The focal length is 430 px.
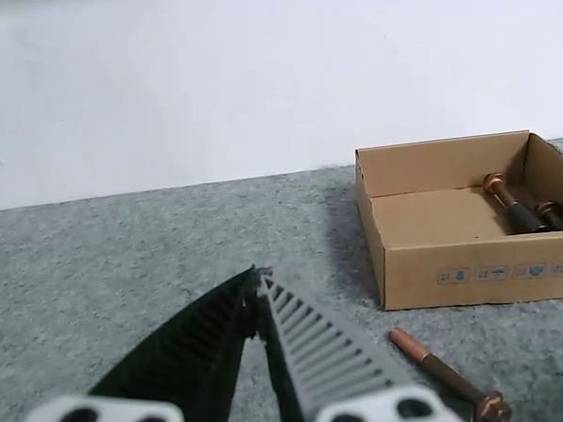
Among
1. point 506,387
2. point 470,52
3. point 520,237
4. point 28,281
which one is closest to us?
point 506,387

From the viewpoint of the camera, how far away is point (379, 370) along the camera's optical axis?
0.282 ft

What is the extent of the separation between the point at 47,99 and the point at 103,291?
0.749 feet

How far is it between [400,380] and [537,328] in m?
0.222

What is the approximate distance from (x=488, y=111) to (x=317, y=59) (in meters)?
0.189

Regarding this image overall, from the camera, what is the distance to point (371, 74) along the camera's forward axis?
1.410 feet

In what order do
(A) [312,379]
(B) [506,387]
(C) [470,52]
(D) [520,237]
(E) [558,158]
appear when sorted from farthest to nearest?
1. (C) [470,52]
2. (E) [558,158]
3. (D) [520,237]
4. (B) [506,387]
5. (A) [312,379]

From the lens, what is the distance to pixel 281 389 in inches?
3.59

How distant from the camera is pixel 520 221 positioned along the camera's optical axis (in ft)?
1.069

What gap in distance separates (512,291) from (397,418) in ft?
0.770

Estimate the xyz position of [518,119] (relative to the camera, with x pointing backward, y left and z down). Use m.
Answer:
(-0.453, -0.250, -0.097)

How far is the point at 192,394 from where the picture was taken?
0.263ft

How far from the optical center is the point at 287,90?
43.8 centimetres

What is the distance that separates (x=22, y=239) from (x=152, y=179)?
5.70 inches

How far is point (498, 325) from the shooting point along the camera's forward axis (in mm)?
264

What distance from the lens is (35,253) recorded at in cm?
41.3

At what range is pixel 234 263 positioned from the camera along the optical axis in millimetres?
354

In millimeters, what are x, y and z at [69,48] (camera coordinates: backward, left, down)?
(-418, 208, -159)

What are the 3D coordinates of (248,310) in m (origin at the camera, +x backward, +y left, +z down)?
(-0.119, 0.009, 0.028)

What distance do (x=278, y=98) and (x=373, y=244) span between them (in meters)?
0.209

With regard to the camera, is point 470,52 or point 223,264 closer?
point 223,264

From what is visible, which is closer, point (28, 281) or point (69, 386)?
point (69, 386)

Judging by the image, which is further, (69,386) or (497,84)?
(497,84)
